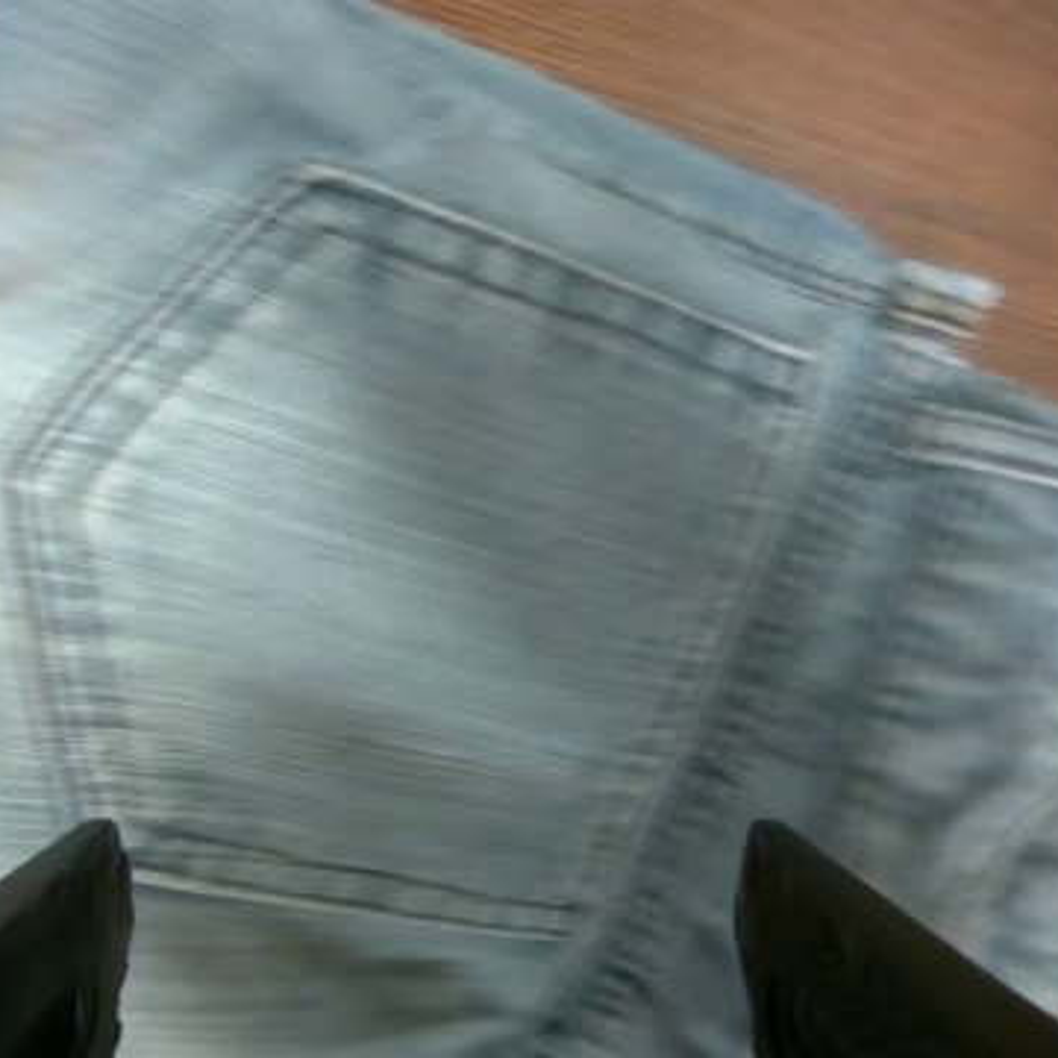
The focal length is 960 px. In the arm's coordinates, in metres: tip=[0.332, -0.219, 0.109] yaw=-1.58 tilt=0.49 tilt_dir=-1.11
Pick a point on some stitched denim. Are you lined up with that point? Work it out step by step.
Stitched denim: at (456, 530)
Spot straight below the gripper: (195, 565)
Error right in the picture ~ 0.061 m
Error up in the picture ~ 0.003 m
Picture right, in the arm's axes = (cos(yaw), sin(yaw)) = (cos(-1.58), sin(-1.58)) = (-0.009, -1.000)
Picture up, in the arm's axes = (-sin(yaw), cos(yaw)) = (1.000, -0.009)
Move = error right * picture right + error up * picture up = 0.061 * (-0.009, -1.000) + 0.003 * (1.000, -0.009) = (0.002, -0.061) m
Target = tip + move = (0.332, -0.219) + (0.002, -0.061) = (0.334, -0.280) m
Length of the move = sqrt(0.002**2 + (-0.061)**2) = 0.061 m
Lined up (within 0.02 m)? 0.061 >= 0.02, so no
